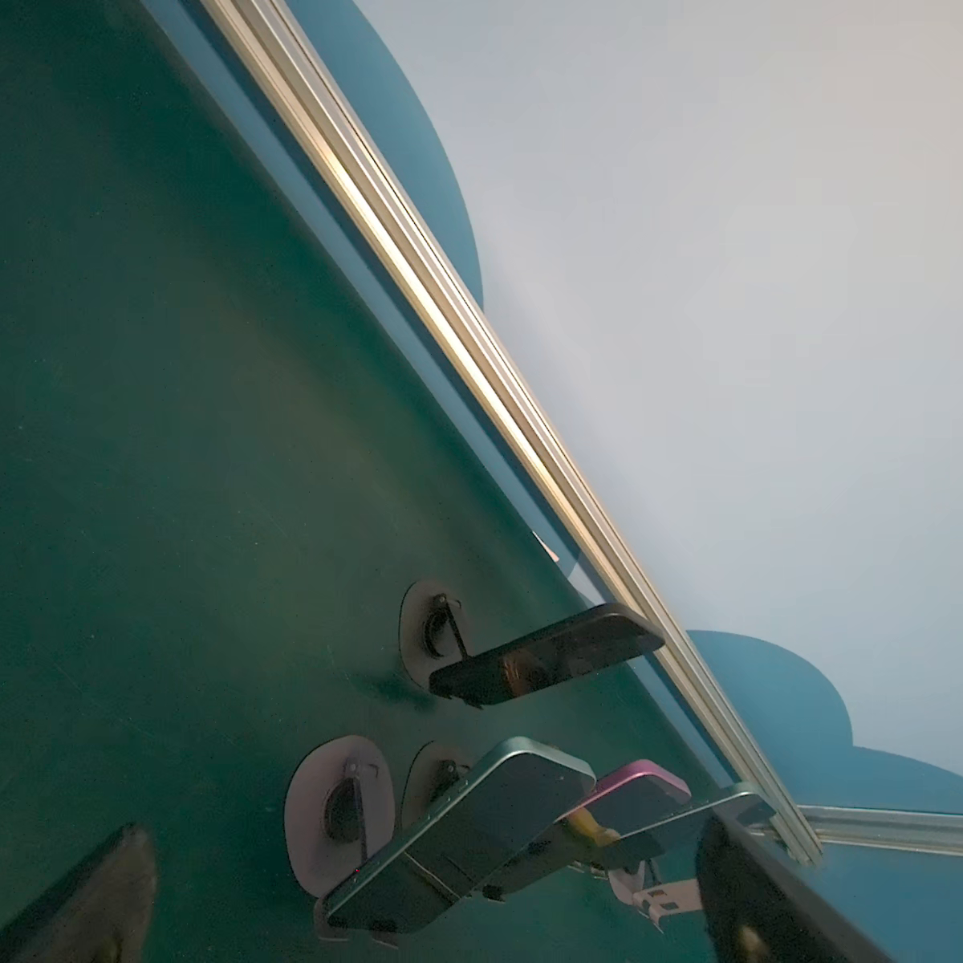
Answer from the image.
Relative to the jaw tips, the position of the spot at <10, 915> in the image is lower.
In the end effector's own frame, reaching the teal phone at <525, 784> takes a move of 0.05 metres right, 0.12 metres down and 0.11 metres forward.
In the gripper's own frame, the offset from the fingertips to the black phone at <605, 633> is 0.11 metres right, 0.10 metres down and 0.19 metres forward.
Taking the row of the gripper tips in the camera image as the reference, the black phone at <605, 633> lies above it.
